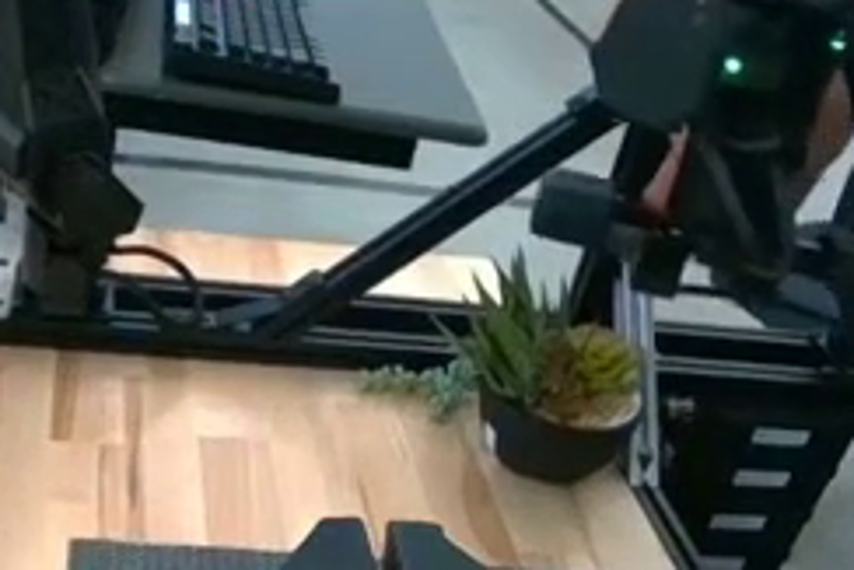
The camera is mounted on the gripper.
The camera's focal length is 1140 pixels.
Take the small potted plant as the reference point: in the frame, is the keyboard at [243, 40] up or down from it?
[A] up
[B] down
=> A
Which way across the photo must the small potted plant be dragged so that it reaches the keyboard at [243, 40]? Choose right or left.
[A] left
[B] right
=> A
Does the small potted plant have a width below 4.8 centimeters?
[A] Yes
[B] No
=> B
